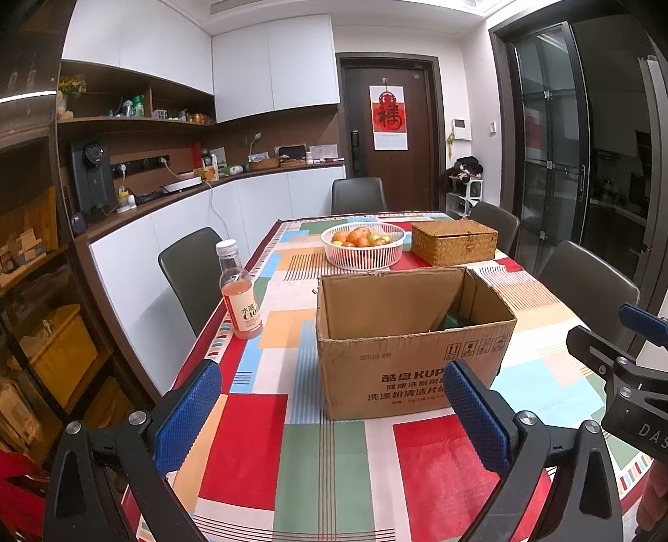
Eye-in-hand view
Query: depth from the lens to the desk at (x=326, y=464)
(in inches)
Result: Roughly 10.4 inches.
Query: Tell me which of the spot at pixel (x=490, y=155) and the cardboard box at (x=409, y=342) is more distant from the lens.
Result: The spot at pixel (x=490, y=155).
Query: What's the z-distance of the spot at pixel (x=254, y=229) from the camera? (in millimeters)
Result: Roughly 2202 millimeters.
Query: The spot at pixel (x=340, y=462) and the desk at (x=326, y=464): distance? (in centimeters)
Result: Roughly 1.7 centimeters.
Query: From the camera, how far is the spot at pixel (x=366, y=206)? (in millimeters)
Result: Roughly 1854 millimeters.
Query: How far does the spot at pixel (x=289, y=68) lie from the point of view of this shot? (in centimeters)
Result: Roughly 165.4 centimeters.
